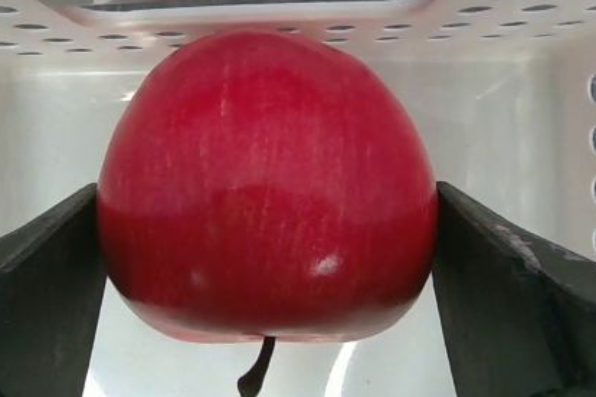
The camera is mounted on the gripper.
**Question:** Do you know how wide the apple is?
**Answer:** approximately 71 mm

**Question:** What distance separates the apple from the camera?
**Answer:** approximately 102 mm

